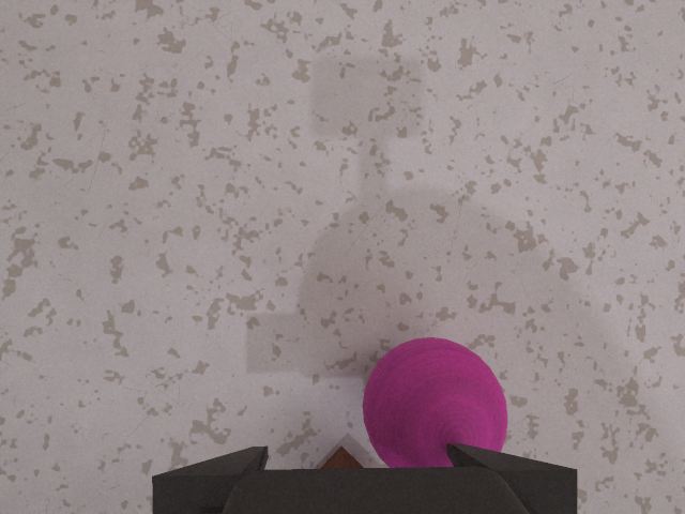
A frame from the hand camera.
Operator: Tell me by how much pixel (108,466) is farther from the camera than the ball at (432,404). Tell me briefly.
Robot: 49 mm behind.
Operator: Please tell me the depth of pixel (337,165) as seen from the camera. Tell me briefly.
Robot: Around 225 mm.
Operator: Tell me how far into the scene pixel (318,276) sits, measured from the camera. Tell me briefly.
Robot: Estimated at 223 mm.
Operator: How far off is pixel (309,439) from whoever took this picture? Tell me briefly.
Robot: 221 mm.
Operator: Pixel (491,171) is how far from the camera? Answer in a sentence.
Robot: It's 232 mm away.
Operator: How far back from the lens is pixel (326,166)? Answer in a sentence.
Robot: I'd estimate 225 mm.
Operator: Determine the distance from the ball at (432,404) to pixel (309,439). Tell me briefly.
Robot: Close to 89 mm.
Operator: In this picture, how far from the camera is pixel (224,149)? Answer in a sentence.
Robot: The depth is 220 mm.
